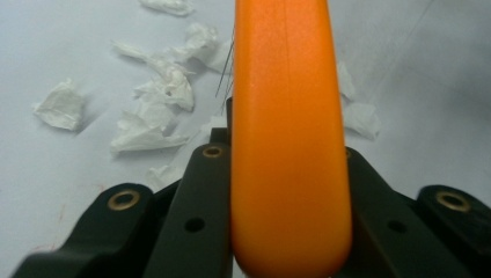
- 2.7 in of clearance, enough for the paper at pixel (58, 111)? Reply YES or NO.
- YES
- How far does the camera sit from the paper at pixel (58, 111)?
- 189 mm
